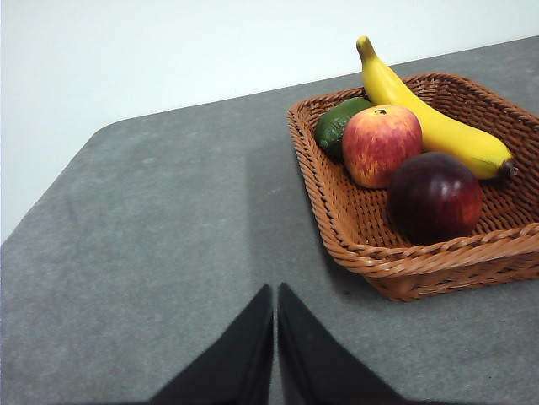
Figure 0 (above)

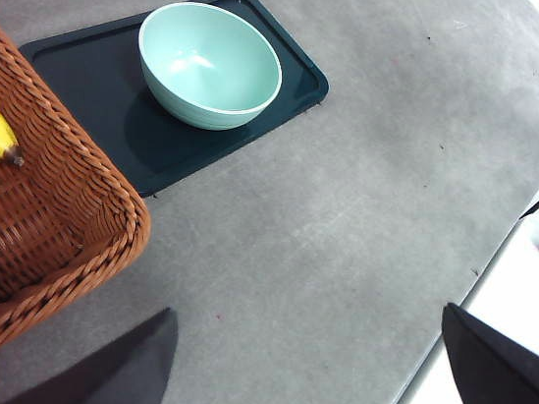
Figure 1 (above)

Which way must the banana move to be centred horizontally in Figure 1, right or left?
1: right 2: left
1: right
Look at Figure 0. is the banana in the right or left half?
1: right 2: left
1: right
